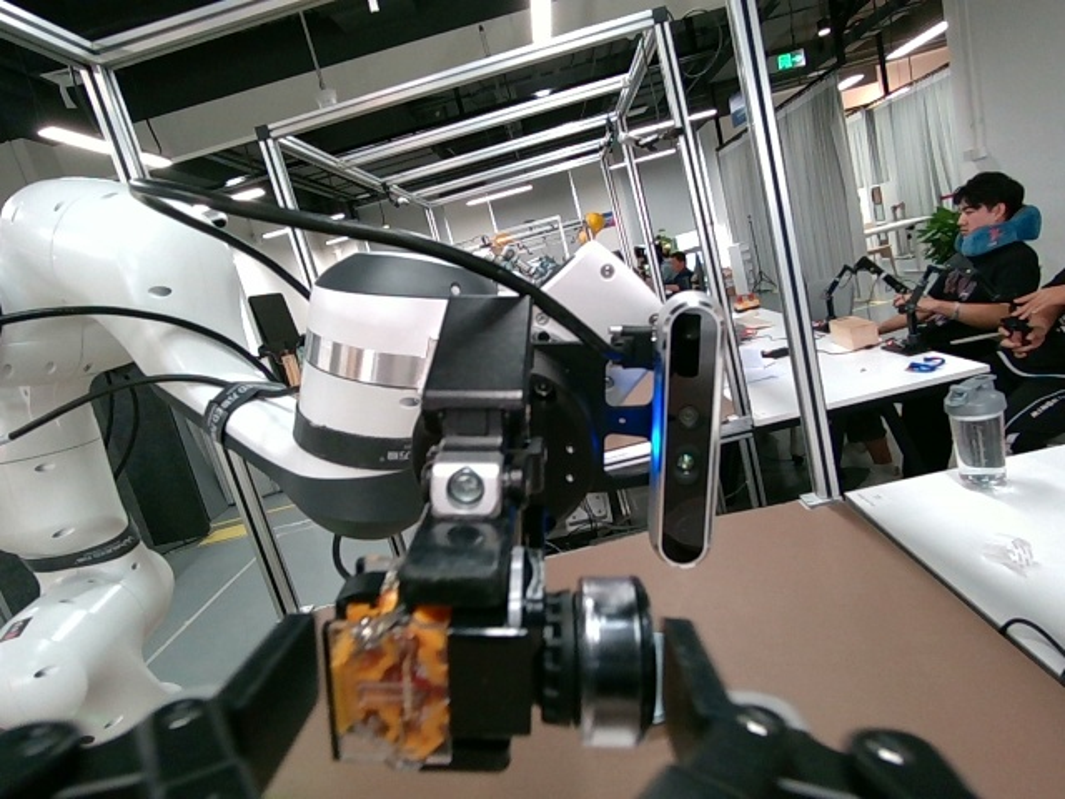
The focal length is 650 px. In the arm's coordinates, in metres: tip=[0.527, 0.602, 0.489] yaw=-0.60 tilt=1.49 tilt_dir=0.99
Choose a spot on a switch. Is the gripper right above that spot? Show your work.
Switch: pixel (481, 665)
Spot straight below the gripper: (494, 636)
Error right in the image ≈ 0.001 m
Error up in the image ≈ -0.025 m
Image right, in the arm's axes = (cos(yaw), sin(yaw)) = (cos(-0.60), sin(-0.60)) = (0.825, -0.565)
Image up, in the arm's axes = (-sin(yaw), cos(yaw)) = (0.565, 0.825)
Move = error right × image right + error up × image up = 0.001 × (0.825, -0.565) + (-0.025) × (0.565, 0.825) = (-0.013, -0.021) m
Target = tip + move = (0.527, 0.602) + (-0.013, -0.021) = (0.514, 0.581) m
Distance to move = √((-0.013)² + (-0.021)²) = 0.025 m
Lined up (within 0.02 m)? 0.025 ≥ 0.02, so no
